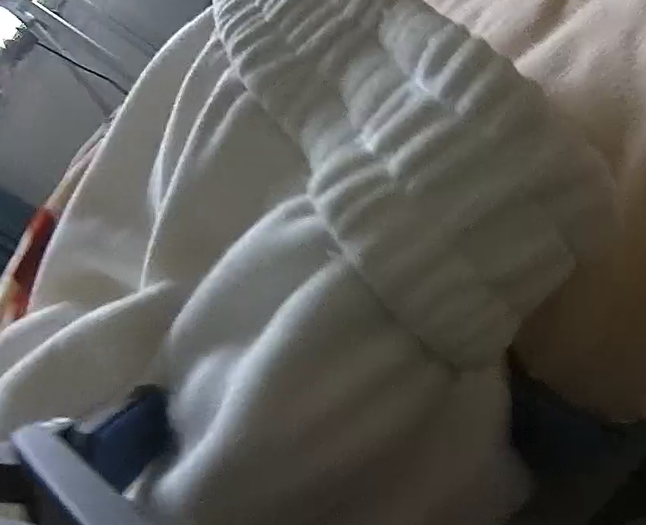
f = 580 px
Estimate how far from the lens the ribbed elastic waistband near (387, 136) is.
108 millimetres
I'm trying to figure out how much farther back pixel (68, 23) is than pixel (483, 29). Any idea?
1205 millimetres
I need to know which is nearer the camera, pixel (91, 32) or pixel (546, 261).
Pixel (546, 261)
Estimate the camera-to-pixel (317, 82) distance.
130 millimetres
